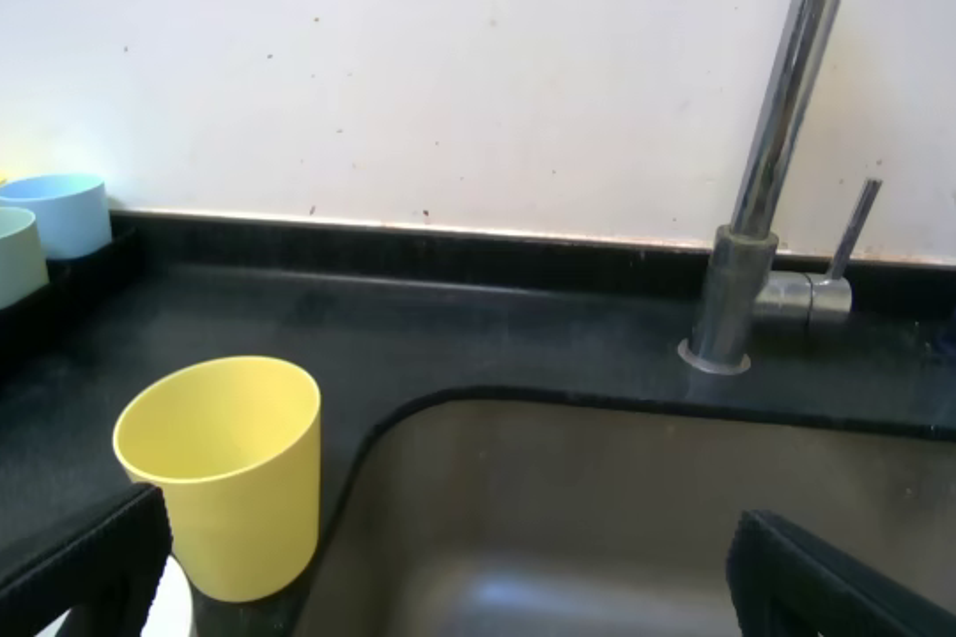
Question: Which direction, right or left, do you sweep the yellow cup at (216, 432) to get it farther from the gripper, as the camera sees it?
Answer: left

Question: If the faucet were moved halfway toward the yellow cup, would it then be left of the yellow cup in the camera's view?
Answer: no

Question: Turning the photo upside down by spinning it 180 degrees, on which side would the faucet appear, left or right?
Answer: left

